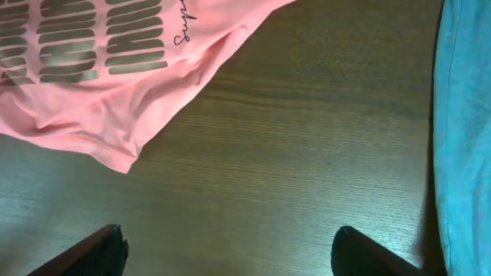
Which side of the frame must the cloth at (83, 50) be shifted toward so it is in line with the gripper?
Right
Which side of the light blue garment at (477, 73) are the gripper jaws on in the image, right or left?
Left
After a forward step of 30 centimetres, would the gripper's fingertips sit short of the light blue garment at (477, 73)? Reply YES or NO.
NO
